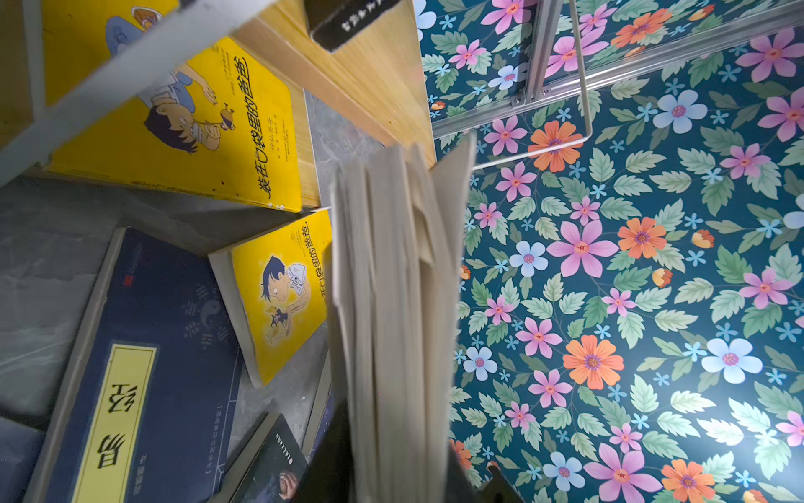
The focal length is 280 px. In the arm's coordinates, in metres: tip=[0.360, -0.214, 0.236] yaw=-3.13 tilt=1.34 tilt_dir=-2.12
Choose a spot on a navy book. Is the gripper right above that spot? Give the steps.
Navy book: at (140, 423)
Going straight down, the gripper lands at: (73, 421)
Error right in the picture ~ 0.040 m
Error up in the picture ~ 0.000 m
Picture right, in the arm's axes = (cos(yaw), sin(yaw)) = (cos(-3.13), sin(-3.13)) = (-1.000, -0.012)
Picture up, in the arm's axes = (-sin(yaw), cos(yaw)) = (0.012, -1.000)
Move = error right * picture right + error up * picture up = 0.040 * (-1.000, -0.012) + 0.000 * (0.012, -1.000) = (-0.040, 0.000) m
New position = tip + move = (0.360, -0.214) + (-0.040, 0.000) = (0.320, -0.214) m
Distance to move = sqrt((-0.040)**2 + 0.000**2) = 0.040 m
Lined up (within 0.02 m)? 0.040 >= 0.02, so no
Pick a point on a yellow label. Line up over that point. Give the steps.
Yellow label: at (104, 470)
Going straight down, the gripper lands at: (73, 421)
Error right in the picture ~ 0.026 m
Error up in the picture ~ -0.024 m
Picture right, in the arm's axes = (cos(yaw), sin(yaw)) = (cos(-3.13), sin(-3.13)) = (-1.000, -0.012)
Picture up, in the arm's axes = (-sin(yaw), cos(yaw)) = (0.012, -1.000)
Move = error right * picture right + error up * picture up = 0.026 * (-1.000, -0.012) + (-0.024) * (0.012, -1.000) = (-0.026, 0.024) m
New position = tip + move = (0.360, -0.214) + (-0.026, 0.024) = (0.334, -0.190) m
Distance to move = sqrt((-0.026)**2 + 0.024**2) = 0.035 m
Lined up before the move (within 0.02 m)? 0.035 >= 0.02, so no
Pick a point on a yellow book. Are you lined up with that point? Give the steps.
Yellow book: at (269, 269)
Going straight down, the gripper lands at: (73, 421)
Error right in the picture ~ 0.106 m
Error up in the picture ~ 0.137 m
Picture right, in the arm's axes = (cos(yaw), sin(yaw)) = (cos(-3.13), sin(-3.13)) = (-1.000, -0.012)
Picture up, in the arm's axes = (-sin(yaw), cos(yaw)) = (0.012, -1.000)
Move = error right * picture right + error up * picture up = 0.106 * (-1.000, -0.012) + 0.137 * (0.012, -1.000) = (-0.104, -0.138) m
New position = tip + move = (0.360, -0.214) + (-0.104, -0.138) = (0.256, -0.352) m
Distance to move = sqrt((-0.104)**2 + (-0.138)**2) = 0.173 m
Lined up (within 0.02 m)? 0.173 >= 0.02, so no
